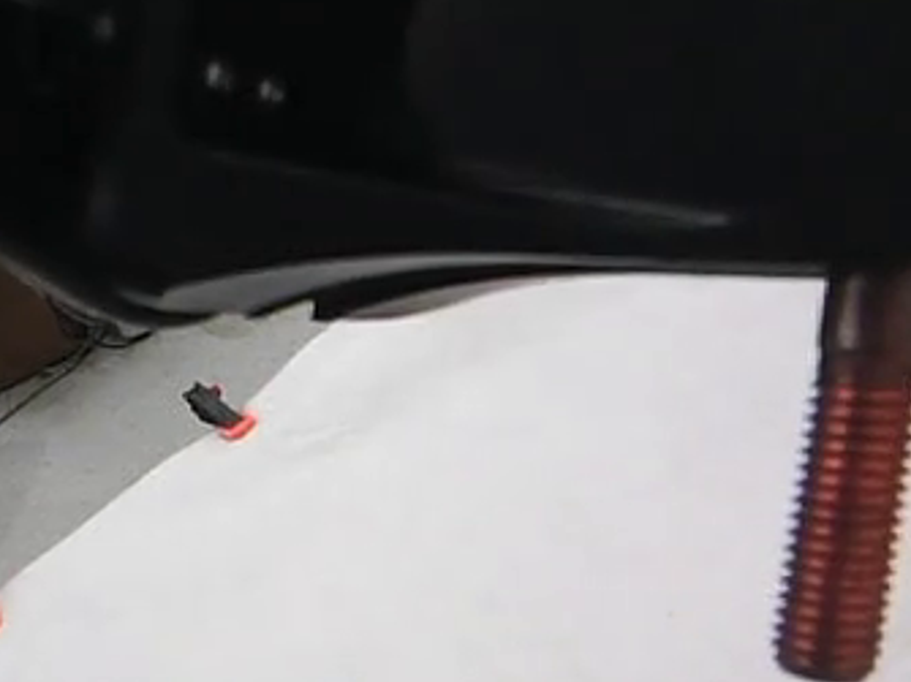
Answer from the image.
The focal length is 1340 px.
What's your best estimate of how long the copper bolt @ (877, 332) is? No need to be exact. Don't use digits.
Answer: Thirty-five millimetres.
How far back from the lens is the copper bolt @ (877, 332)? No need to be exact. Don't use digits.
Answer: One hundred eleven millimetres.
